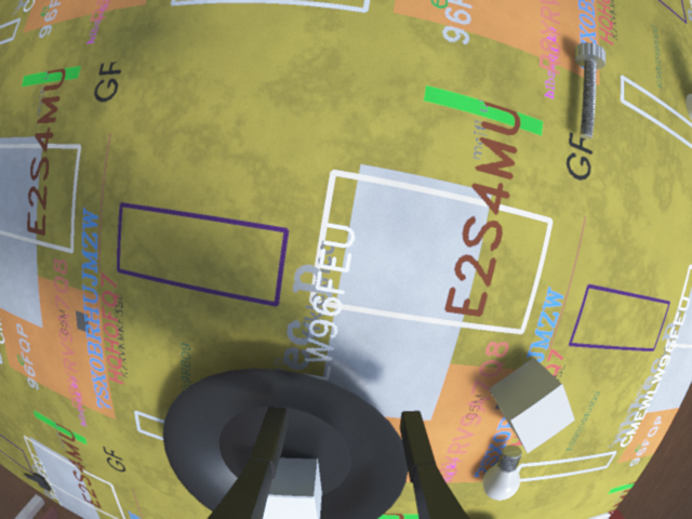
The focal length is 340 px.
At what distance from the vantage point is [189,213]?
0.533 feet

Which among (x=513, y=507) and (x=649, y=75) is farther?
(x=513, y=507)

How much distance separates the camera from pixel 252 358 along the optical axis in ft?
0.582

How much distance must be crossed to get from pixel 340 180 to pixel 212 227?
6.9 centimetres

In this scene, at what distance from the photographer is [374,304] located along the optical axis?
17.1 cm

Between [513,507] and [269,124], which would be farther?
[513,507]

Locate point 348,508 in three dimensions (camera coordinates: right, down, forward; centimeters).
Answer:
(0.2, 16.7, 18.7)

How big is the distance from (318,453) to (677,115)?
0.343 m

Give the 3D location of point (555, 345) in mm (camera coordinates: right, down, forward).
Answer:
(128, 53, 177)

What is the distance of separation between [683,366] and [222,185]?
1.265 feet

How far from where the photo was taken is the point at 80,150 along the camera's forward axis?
0.507 feet

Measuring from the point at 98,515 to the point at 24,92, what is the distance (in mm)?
396

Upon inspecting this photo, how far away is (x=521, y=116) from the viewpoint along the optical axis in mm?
153

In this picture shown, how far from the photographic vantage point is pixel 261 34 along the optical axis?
0.145 meters

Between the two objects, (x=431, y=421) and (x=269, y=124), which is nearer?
(x=269, y=124)

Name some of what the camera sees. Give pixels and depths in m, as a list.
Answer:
- key [39,480]: 0.211 m
- plate [317,429]: 0.182 m
- cube [295,490]: 0.159 m
- bulb [503,475]: 0.174 m
- bolt [590,62]: 0.133 m

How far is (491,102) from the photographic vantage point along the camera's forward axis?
0.152 m

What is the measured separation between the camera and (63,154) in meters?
0.154
